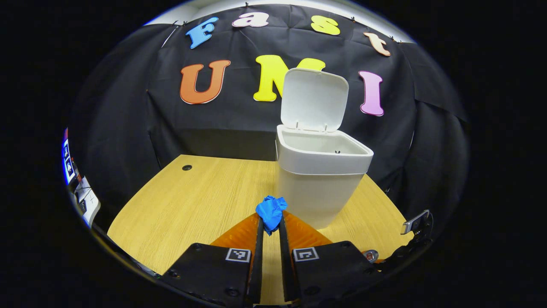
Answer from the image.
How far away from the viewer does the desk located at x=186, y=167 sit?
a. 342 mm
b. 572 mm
b. 572 mm
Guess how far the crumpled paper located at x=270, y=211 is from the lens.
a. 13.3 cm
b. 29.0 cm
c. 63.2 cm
a. 13.3 cm
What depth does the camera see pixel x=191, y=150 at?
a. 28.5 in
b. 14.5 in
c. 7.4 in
a. 28.5 in
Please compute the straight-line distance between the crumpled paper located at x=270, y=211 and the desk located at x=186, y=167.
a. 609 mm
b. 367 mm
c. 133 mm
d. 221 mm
a. 609 mm
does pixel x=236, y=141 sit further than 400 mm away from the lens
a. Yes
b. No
a. Yes
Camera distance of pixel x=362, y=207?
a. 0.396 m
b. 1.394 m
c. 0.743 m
a. 0.396 m
